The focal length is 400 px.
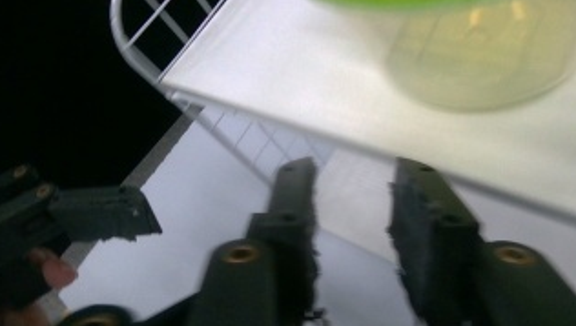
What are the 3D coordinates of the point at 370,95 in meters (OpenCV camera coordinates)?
(0.033, -0.027, 0.157)

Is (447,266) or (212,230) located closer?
(447,266)

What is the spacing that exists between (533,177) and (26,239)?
0.180m

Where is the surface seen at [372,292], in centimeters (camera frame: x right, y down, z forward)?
(6.9, 10.5, 31.5)

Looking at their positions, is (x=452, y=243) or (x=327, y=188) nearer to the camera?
(x=452, y=243)

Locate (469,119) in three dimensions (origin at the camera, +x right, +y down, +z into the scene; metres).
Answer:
(0.057, -0.014, 0.120)

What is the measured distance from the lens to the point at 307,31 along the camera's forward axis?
0.670 ft

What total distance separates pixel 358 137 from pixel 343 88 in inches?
1.31

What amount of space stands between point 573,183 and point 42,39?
2.422 feet

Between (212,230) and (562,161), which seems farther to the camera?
(212,230)

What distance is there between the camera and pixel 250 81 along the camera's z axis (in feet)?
0.676

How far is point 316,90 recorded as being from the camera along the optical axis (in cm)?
18.2

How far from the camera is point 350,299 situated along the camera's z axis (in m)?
0.320

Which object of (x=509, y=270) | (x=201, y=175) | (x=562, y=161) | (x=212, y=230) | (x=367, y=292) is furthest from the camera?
(x=201, y=175)

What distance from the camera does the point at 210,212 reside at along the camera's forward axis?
44.1cm

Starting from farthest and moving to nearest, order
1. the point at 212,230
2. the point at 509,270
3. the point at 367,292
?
the point at 212,230
the point at 367,292
the point at 509,270

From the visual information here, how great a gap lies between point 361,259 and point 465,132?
235 millimetres

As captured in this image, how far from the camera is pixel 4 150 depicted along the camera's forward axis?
0.657 m

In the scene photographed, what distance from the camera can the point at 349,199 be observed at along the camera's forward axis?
0.354 meters

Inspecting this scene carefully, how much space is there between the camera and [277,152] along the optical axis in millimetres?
441

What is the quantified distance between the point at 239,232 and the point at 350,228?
4.94 inches

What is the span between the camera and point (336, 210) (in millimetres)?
355

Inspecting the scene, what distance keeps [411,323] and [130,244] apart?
33.3 centimetres
